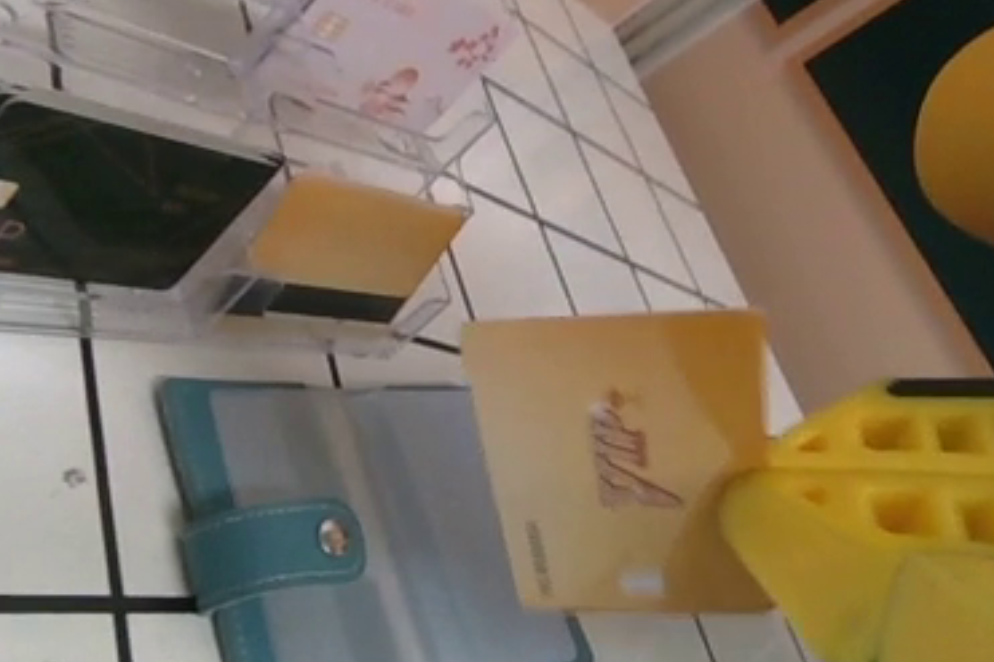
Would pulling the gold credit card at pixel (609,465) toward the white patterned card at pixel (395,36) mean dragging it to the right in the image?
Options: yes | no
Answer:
no
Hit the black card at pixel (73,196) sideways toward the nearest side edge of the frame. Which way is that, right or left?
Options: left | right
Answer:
left
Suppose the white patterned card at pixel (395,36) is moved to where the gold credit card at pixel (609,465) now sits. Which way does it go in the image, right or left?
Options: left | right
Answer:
right
